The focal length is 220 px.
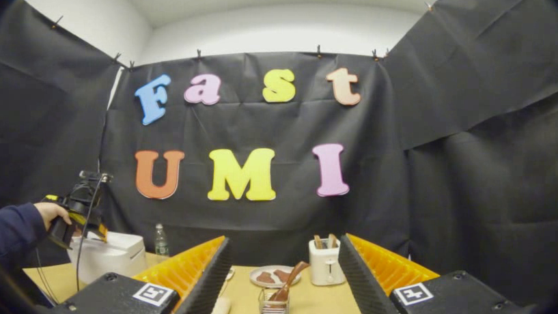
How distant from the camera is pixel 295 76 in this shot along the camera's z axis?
128.2cm

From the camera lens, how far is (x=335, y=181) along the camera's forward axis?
3.630ft

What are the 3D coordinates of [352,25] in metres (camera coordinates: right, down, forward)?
(0.733, -1.490, 1.737)

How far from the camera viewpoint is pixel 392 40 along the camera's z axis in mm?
1680

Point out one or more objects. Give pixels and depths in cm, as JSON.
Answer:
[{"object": "toaster", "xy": [326, 261], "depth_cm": 67.0}, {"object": "chopstick holder", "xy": [273, 307], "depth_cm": 44.7}]

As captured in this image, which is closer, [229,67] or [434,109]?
[434,109]

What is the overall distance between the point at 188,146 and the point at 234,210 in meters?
0.490

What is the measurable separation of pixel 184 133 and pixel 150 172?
33.4 cm

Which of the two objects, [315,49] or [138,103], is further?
[315,49]

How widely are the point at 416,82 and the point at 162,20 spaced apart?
2722 millimetres

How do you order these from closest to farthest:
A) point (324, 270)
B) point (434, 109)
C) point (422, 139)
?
point (324, 270) < point (434, 109) < point (422, 139)

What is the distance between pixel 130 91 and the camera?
1211mm

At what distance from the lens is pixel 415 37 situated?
0.866 m

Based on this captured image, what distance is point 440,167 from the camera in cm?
81.1

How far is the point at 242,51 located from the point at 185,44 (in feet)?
3.081

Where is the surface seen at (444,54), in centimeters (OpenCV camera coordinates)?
(76.6, -53.9, 69.0)

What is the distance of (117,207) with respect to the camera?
1.028 metres

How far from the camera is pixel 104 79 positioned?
3.408 ft
